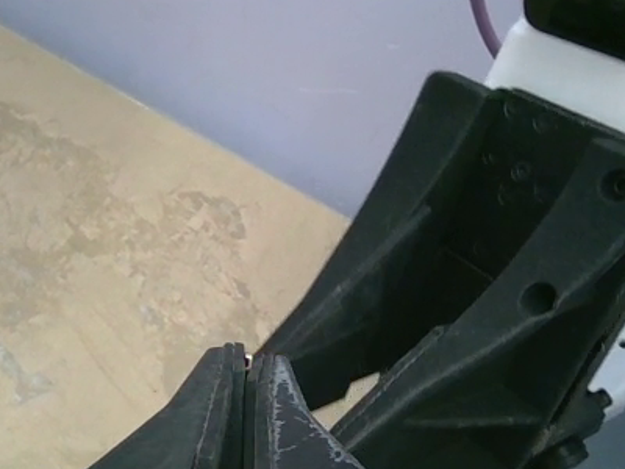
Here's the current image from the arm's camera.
(1) Looking at this photo, what's the depth of pixel 407,243 (inches)? A rough figure will do. Return JSON.
Solution: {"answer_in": 7}
(2) Looking at this photo, what's the depth of pixel 521,322 (inches)? A rough figure will do. Return JSON.
Solution: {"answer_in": 6}
(3) Looking at this photo, what's the depth of pixel 449,42 (inches)? A rough figure will do. Return JSON.
Solution: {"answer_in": 26}
(4) Looking at this photo, what's the depth of pixel 496,177 (inches)? A rough figure will do. Return JSON.
Solution: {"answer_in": 8}
(5) Looking at this photo, what's the depth of pixel 342,308 (inches)? A rough figure will do. Return JSON.
Solution: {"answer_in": 7}
(6) Looking at this photo, what's the depth of pixel 349,200 (inches)? A rough figure will do. Return JSON.
Solution: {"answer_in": 31}
(7) what is distance of pixel 221,155 to the camera
I need it in inches. A rough figure will do. Return JSON.
Solution: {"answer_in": 28}
